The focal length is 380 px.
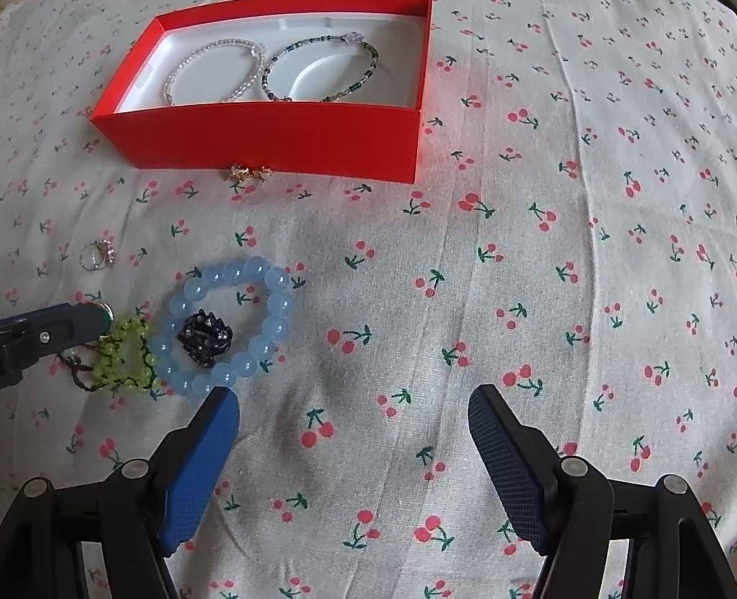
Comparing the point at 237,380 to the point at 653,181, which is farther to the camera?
the point at 653,181

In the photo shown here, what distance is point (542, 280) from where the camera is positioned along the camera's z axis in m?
0.165

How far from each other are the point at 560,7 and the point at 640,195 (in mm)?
199

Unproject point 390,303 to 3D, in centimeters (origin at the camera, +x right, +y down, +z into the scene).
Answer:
(0.9, 0.2, 16.5)

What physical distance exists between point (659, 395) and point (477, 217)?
5.17 inches

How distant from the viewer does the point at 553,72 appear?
206 millimetres

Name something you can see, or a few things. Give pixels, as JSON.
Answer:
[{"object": "blue bracelet", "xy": [229, 327]}]

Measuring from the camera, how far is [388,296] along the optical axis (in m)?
0.166

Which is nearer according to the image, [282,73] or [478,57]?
[282,73]

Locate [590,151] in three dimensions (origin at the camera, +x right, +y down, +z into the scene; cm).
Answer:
(13.2, -8.6, 18.7)

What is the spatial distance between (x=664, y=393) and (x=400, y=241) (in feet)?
0.515

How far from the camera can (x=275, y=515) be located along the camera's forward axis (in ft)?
0.437

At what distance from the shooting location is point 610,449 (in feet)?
0.466

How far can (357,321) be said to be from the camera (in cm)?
16.4

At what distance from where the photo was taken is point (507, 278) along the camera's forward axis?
16.6 cm

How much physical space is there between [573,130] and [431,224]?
116mm

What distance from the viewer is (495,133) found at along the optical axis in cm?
19.3
